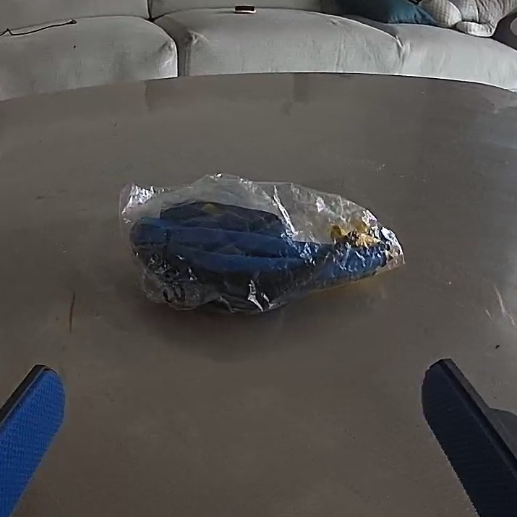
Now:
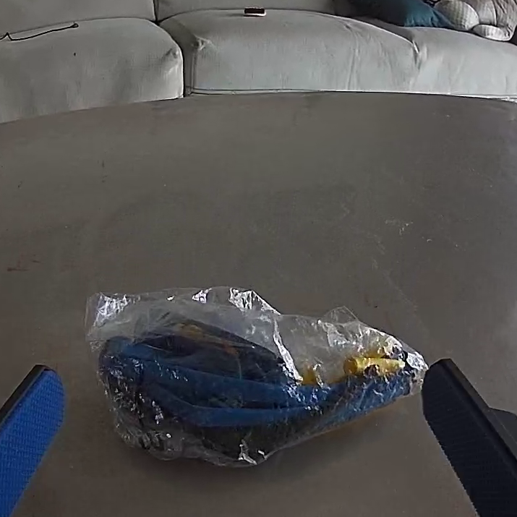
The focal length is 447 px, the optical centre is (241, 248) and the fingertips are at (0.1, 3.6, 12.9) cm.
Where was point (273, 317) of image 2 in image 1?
[273, 187]
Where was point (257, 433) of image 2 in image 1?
[263, 276]
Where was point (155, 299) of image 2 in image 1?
[176, 190]
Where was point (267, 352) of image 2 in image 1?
[269, 214]
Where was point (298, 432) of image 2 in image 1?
[296, 279]
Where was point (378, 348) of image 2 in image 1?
[358, 217]
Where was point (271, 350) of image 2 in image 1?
[272, 212]
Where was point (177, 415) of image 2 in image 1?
[197, 264]
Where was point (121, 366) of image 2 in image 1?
[149, 235]
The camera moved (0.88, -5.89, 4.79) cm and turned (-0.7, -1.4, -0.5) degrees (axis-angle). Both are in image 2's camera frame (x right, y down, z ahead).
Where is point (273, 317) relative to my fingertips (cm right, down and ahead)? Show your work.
Match in image 1: (273, 187)
Lens distortion: small
Corrected for the turn = (273, 187) rotated by (0.7, 1.4, 0.5) degrees = (285, 182)
Parallax in y = 182 - 317 = -135 px
Pixels from centre = 182 - 248 = -66 px
Depth = (focal length · move down - pixels from centre · move ahead) / parallax = (447 · (-5.89) - (-66) · 4.79) / (-135) = (-2632.83 - (-316.14)) / (-135) = -2316.69 / (-135) = 17.2 cm
Right of the camera = (x - centre x) · depth / focal length = (273 - 241) · 17.2 / 447 = 1.2 cm
Down from the camera = (y - centre y) · depth / focal length = (317 - 248) · 17.2 / 447 = 2.7 cm
From the fingertips = (right, down, depth) - fingertips = (1.2, 2.7, 17.2) - (0.1, 3.6, 12.9) = (1.1, -0.9, 4.3) cm
Between the fingers? no
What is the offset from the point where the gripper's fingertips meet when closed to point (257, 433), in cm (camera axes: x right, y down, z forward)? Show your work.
Match in image 1: (263, 276)
Lens distortion: significant, but it mostly cancels in the depth
Corrected for the turn = (263, 276) rotated by (0.7, 1.4, 0.5) degrees = (274, 271)
Parallax in y = 271 - 433 = -162 px
Pixels from centre = 271 - 248 = 23 px
Depth = (focal length · move down - pixels from centre · move ahead) / parallax = (447 · (-5.89) - 23 · 4.79) / (-162) = (-2632.83 - 110.17) / (-162) = -2743 / (-162) = 16.9 cm
Right of the camera ≈ 0.6 cm
Down from the camera ≈ 7.5 cm
From the fingertips = (right, down, depth) - fingertips = (0.6, 7.5, 16.9) - (0.1, 3.6, 12.9) = (0.5, 3.9, 4.0) cm
Between the fingers? no
